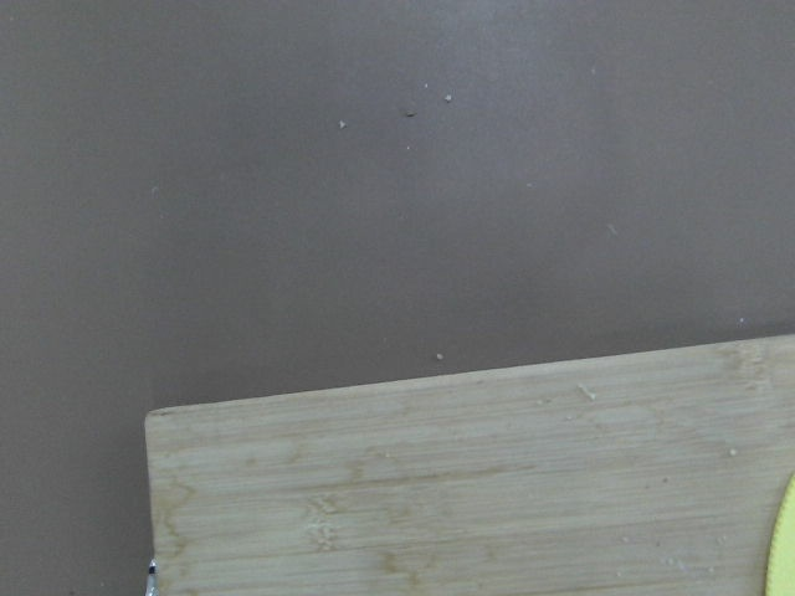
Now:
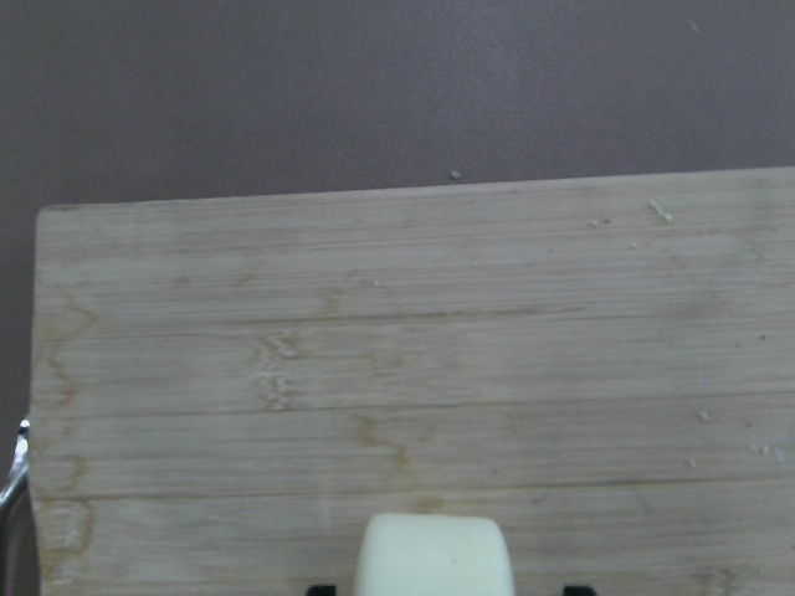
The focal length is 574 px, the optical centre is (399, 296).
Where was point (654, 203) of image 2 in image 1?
[582, 384]
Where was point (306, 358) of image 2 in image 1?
[342, 512]
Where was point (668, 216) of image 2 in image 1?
[593, 394]
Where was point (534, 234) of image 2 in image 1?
[497, 412]
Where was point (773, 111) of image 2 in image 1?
[676, 290]
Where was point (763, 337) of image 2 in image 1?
[665, 480]
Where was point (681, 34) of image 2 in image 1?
[603, 233]
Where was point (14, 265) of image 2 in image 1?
[126, 443]
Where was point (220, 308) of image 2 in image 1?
[279, 480]
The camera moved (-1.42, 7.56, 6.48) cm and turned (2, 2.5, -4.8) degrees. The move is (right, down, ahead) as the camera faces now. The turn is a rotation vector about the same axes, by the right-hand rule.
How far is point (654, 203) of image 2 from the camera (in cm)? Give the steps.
Match in image 1: (582, 384)
Lens distortion: small
Corrected for the turn = (582, 384) rotated by (-2, -2.5, 4.8) degrees = (547, 417)
Shift in y = 417 - 203 = 214 px
Pixels from centre = 417 - 296 = 121 px
Depth = (focal length * move down - pixels from centre * move ahead) / shift = (574 * 7.56 - 121 * 6.48) / 214 = (4339.44 - 784.08) / 214 = 3555.36 / 214 = 16.6 cm
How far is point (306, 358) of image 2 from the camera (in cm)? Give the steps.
Match in image 1: (342, 512)
Lens distortion: small
Corrected for the turn = (342, 512) rotated by (-2, -2.5, 4.8) degrees = (297, 530)
Shift in y = 530 - 358 = 172 px
Pixels from centre = 530 - 296 = 234 px
Depth = (focal length * move down - pixels from centre * move ahead) / shift = (574 * 7.56 - 234 * 6.48) / 172 = (4339.44 - 1516.32) / 172 = 2823.12 / 172 = 16.4 cm
